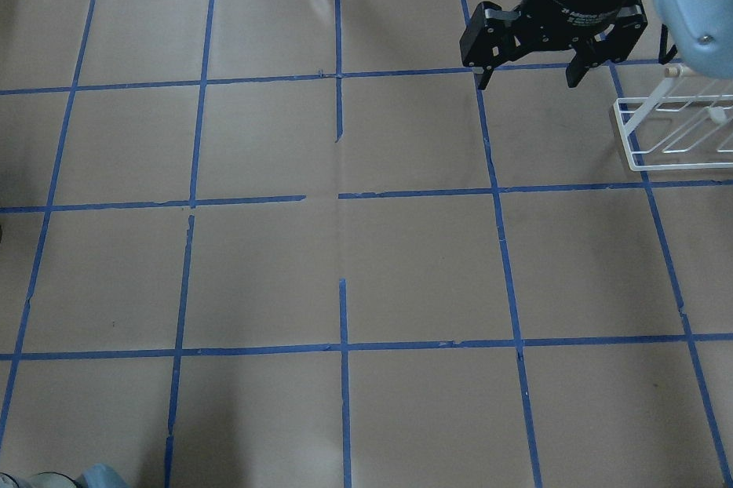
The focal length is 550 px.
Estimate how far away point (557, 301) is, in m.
0.797
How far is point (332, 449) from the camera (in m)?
0.728
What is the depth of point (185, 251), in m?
0.862
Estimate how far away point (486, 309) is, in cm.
79.7
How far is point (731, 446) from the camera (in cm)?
71.2
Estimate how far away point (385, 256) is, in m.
0.837
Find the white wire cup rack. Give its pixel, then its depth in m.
(706, 129), 0.880 m
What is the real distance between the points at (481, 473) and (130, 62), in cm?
89.5
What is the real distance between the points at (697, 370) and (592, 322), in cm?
14.4
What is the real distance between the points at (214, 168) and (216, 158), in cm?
2.1
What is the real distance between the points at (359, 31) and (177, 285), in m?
0.564
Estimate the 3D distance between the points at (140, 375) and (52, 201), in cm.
33.7
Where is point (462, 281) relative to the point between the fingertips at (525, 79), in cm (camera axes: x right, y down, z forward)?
-0.2, 24.2, 25.4
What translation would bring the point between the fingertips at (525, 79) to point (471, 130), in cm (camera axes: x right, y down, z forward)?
3.8, 0.3, 35.9
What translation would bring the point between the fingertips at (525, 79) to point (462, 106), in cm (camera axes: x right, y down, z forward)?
2.9, -4.2, 38.2
